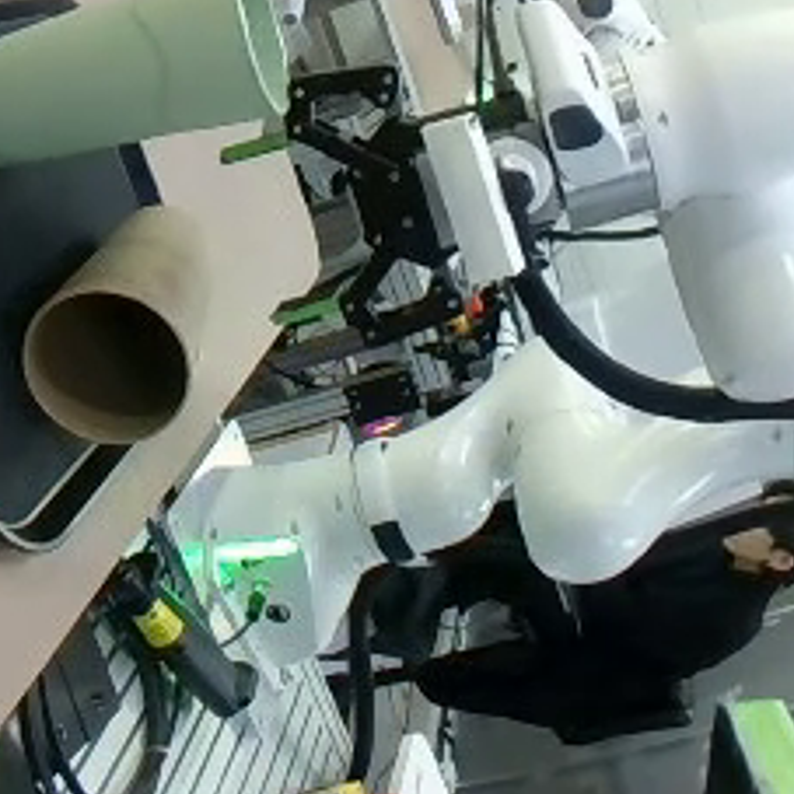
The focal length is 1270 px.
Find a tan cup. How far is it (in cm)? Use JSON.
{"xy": [110, 348], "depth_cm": 68.8}
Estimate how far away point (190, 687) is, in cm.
97.9
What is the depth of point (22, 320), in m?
0.65
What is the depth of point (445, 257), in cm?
64.6
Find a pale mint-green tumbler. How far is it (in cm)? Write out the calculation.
Location: (173, 57)
Endpoints: (98, 5), (142, 138)
Size in the image = √((142 − 98)² + (138 − 5)²) = 140 px
True size ≈ 7.0 cm
Depth = focal length × true size ÷ size in the image = 1270 × 7.0 ÷ 140 = 63.5 cm
